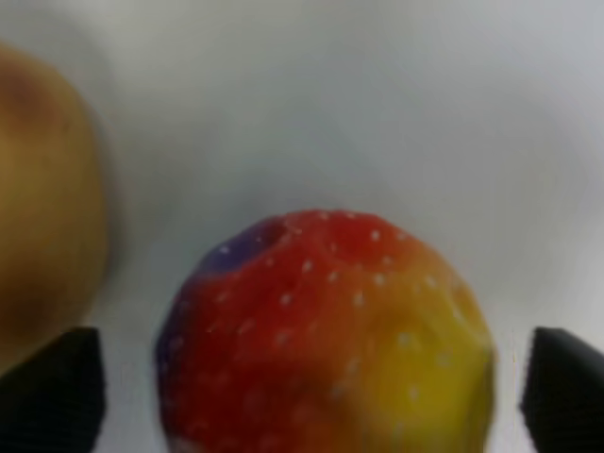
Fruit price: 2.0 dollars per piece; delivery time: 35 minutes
Horizontal alignment with the spot at (x=42, y=236) requires moving which way, left or right? left
Do you know how far the fingertips are from the spot at (x=330, y=331)? Use meters. No need to be exact. Leave out the unit. 0.03
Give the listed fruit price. 2.0 dollars per piece
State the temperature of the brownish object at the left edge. Can't tell from the photo.
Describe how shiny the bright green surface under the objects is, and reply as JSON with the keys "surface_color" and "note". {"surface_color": "pale grey", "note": "The surface is not bright green; it is pale grey and looks blurry, with soft lighter patches."}
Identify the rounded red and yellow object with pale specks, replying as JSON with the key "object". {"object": "something that looks like a fruit, exact kind unclear"}
